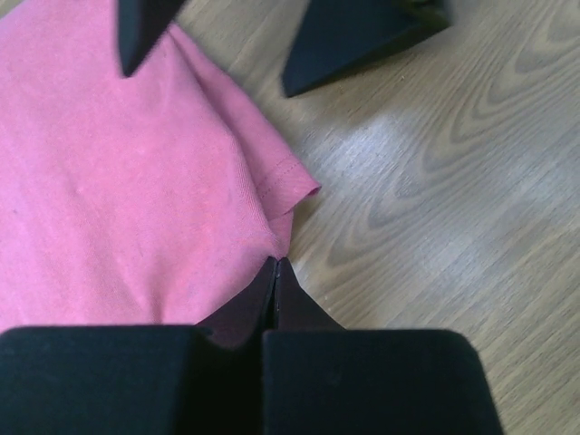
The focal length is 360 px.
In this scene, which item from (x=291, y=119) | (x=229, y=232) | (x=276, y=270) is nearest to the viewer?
(x=276, y=270)

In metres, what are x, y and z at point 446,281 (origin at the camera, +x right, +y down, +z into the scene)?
(0.078, 0.030, 0.180)

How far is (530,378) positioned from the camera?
173mm

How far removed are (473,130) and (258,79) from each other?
117mm

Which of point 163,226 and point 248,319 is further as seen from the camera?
point 163,226

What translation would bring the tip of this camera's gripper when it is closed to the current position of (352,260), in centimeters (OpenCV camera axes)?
(3.8, 0.4, 3.8)

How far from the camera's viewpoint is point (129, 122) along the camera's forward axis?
0.605 ft

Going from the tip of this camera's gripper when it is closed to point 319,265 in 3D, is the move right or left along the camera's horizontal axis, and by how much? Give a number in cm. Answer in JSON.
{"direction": "right", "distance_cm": 2.0}

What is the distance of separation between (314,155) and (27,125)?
157 mm

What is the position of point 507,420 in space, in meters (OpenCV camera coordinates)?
(0.107, 0.099, 0.174)

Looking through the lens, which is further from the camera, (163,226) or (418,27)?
(163,226)

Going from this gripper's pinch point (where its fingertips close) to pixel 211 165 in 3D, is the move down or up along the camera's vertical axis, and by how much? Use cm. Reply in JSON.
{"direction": "up", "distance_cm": 4.4}

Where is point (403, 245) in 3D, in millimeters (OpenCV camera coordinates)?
(57, 12, 183)

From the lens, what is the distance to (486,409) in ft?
0.096

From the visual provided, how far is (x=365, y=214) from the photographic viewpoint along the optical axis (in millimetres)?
186

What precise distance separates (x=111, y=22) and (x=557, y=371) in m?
0.292

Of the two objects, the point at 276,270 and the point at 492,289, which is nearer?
the point at 276,270

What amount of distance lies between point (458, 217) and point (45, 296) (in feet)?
0.699

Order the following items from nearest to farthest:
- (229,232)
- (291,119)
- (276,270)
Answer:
1. (276,270)
2. (229,232)
3. (291,119)

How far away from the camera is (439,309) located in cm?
18.0

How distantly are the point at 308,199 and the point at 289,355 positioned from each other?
0.161m

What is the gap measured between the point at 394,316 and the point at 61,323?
16.9 cm

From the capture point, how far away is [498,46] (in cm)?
17.8

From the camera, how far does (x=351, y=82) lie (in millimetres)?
189

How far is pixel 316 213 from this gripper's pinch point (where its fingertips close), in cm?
5.0

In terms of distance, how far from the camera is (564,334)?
171mm

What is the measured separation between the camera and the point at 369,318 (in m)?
0.185
